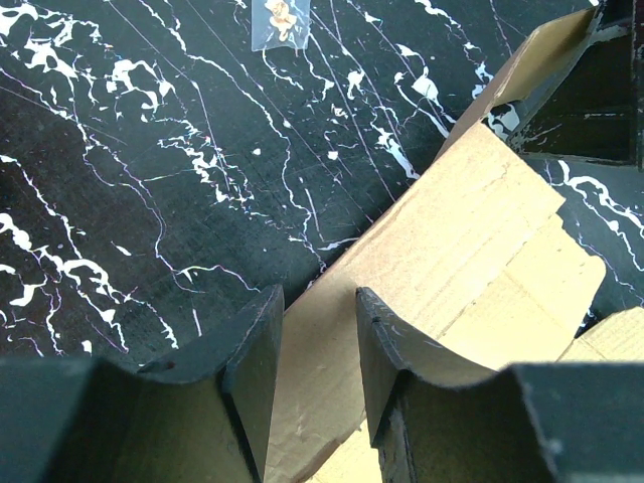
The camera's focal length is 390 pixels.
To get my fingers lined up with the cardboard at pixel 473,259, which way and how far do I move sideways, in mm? right 61 mm
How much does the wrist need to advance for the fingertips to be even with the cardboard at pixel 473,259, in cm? about 1.5 cm
